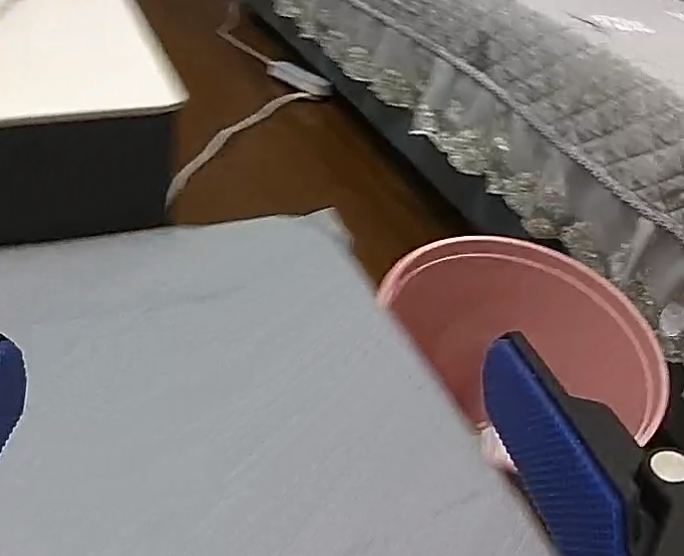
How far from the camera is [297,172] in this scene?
3.596 feet

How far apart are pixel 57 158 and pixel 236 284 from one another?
14.2 centimetres

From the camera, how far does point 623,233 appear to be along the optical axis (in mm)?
688

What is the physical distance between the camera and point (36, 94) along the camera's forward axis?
1.136ft

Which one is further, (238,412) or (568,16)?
(568,16)

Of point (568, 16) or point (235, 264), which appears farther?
point (568, 16)

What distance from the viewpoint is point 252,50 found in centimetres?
149.6

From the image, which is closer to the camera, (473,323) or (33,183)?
(33,183)

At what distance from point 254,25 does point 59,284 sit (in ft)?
4.79

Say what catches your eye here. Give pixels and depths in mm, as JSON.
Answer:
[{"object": "grey mat", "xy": [75, 378], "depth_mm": 319}]

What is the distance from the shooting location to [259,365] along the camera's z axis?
1.168ft

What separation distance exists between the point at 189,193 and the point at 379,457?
29.62 inches

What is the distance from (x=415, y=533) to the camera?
0.29 m

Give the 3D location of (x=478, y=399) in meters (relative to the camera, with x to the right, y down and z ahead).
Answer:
(0.149, 0.134, 0.651)

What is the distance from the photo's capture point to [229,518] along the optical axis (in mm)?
281

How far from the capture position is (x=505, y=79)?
805 millimetres

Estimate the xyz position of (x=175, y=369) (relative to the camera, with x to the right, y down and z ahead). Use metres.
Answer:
(-0.093, 0.054, 0.341)

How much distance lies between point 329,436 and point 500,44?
662 mm
